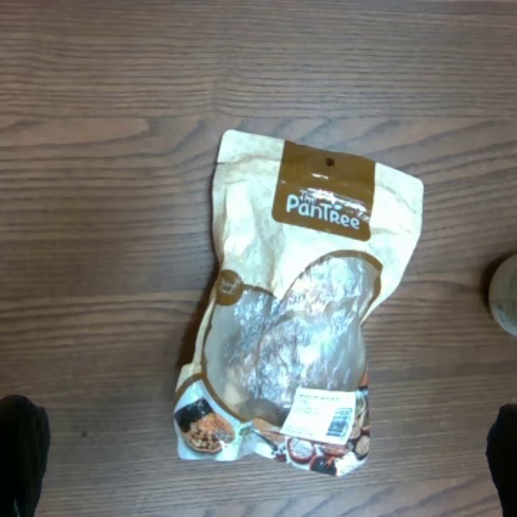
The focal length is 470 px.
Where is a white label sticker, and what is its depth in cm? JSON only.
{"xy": [322, 415], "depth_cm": 31.3}
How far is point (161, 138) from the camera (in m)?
0.329
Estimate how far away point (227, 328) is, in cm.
30.5
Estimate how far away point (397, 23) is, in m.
0.353
